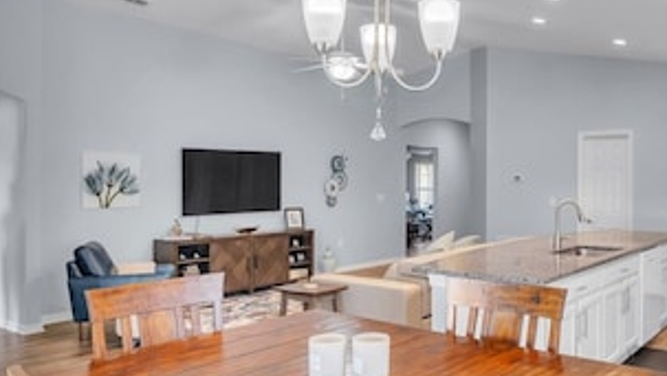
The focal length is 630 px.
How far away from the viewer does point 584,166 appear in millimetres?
7559

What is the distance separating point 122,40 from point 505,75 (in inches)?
176

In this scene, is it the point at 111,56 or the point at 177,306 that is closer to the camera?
the point at 177,306

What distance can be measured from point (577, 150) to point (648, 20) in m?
3.18

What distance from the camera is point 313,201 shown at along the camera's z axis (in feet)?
29.0

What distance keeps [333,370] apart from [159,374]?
0.48 meters

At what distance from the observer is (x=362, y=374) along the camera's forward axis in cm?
161

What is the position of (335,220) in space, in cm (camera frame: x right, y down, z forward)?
(9, 47, 909)

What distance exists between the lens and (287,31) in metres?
7.53

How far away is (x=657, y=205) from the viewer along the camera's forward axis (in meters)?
6.90

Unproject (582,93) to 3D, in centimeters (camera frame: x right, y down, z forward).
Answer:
(316, -121, 753)

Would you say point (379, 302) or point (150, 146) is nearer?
point (379, 302)

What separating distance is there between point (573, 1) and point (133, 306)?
12.5 ft

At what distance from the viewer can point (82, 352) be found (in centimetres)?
544

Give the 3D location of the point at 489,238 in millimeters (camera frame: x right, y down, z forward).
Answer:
(2063, 666, 8012)

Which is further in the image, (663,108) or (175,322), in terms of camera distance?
(663,108)

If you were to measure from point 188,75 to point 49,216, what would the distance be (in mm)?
2089

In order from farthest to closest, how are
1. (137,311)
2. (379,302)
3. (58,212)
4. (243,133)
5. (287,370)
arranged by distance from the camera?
(243,133) > (58,212) > (379,302) > (137,311) > (287,370)

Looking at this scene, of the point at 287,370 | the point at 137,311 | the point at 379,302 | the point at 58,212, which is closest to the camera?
the point at 287,370

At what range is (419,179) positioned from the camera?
46.7 feet

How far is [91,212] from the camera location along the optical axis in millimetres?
6769

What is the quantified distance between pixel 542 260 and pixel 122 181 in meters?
4.70

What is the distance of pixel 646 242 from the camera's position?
471 centimetres
